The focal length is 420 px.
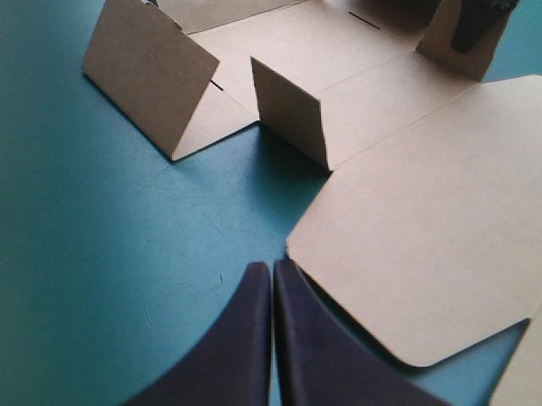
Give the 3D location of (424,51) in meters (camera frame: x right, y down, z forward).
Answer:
(0.203, -0.170, 0.545)

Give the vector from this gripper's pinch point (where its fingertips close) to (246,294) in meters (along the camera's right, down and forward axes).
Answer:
(-0.007, -0.006, -0.025)

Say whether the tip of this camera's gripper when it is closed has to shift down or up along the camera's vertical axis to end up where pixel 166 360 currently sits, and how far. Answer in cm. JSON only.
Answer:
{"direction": "down", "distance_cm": 7.8}

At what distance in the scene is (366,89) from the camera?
1.593 ft

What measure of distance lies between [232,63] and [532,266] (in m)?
0.370

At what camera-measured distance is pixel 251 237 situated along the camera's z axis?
32.6 cm

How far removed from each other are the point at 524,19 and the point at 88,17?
0.642 metres

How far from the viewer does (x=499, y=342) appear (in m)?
0.281

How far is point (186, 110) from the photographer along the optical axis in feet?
1.213

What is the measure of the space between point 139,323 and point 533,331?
0.866 ft

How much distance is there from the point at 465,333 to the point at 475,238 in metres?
0.089

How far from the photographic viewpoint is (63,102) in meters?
0.428

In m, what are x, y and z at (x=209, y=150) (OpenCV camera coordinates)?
(-0.055, -0.030, 0.393)

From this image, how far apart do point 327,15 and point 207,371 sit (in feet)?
2.033

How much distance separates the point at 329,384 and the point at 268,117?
0.358 m

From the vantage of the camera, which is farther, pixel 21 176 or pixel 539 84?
pixel 539 84

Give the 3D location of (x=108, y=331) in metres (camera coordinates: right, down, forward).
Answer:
(-0.101, 0.095, 0.268)

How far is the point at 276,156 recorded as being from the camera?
1.295 ft

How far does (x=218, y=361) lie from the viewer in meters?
0.071

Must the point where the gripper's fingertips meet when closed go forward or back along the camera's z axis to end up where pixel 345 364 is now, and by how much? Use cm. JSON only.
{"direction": "back", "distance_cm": 5.1}

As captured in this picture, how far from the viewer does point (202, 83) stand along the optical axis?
0.359 meters

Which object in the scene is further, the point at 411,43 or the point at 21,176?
the point at 411,43

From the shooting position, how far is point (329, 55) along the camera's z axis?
1.755 ft

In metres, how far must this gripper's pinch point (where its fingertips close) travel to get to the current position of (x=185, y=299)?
0.182
